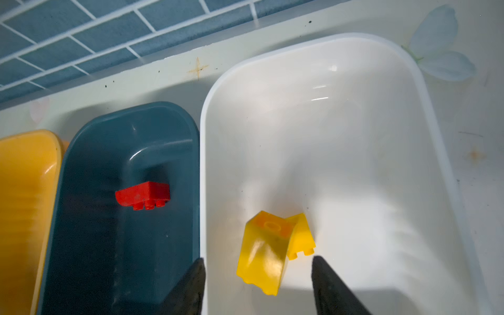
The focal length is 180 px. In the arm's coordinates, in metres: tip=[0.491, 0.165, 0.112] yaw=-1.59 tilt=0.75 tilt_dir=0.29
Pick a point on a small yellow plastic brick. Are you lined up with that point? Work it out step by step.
Small yellow plastic brick: at (263, 254)
Spot straight below the gripper: (268, 250)
Offset right in the picture ≈ -0.004 m
Offset up in the picture ≈ -0.002 m
Picture right, in the arm's axes = (cos(yaw), sin(yaw)) = (cos(-1.59), sin(-1.59)) = (-0.019, -1.000)
Picture up, in the arm's axes = (-sin(yaw), cos(yaw)) = (1.000, -0.019)
Move = offset right × picture right + offset up × picture up = -0.004 × (-0.019, -1.000) + (-0.002) × (1.000, -0.019) = (-0.002, 0.004) m
New position = tip + move = (0.491, 0.165) + (-0.002, 0.004) = (0.489, 0.169) m
Distance to move = √((-0.002)² + 0.004²) = 0.004 m
Lined up (within 0.02 m)? 0.004 < 0.02, so yes
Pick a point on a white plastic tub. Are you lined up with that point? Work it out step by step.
White plastic tub: at (354, 122)
Spot straight below the gripper: (268, 250)
Offset right in the picture ≈ 0.082 m
Offset up in the picture ≈ 0.108 m
Picture right, in the arm's axes = (cos(yaw), sin(yaw)) = (cos(-1.59), sin(-1.59)) = (-0.019, -1.000)
Picture up, in the arm's axes = (-sin(yaw), cos(yaw)) = (1.000, -0.019)
Move = offset right × picture right + offset up × picture up = 0.082 × (-0.019, -1.000) + 0.108 × (1.000, -0.019) = (0.106, -0.084) m
New position = tip + move = (0.491, 0.165) + (0.106, -0.084) = (0.597, 0.081) m
Distance to move = √(0.106² + (-0.084)²) = 0.135 m
Lined up (within 0.02 m)? 0.135 ≥ 0.02, so no
